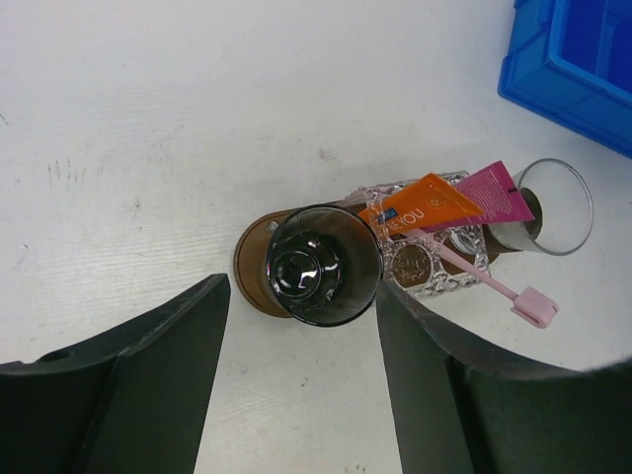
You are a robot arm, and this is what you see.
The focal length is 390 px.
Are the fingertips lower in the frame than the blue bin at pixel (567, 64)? yes
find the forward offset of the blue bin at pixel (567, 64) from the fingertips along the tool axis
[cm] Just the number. 33.5
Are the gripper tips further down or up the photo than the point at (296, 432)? up
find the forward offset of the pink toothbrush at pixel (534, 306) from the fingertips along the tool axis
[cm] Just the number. 6.4
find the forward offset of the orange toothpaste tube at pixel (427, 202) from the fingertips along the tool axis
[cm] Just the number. 11.1
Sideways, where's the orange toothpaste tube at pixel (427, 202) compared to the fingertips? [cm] 8.2 right
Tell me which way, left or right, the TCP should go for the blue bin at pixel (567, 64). right
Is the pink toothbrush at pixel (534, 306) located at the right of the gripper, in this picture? yes
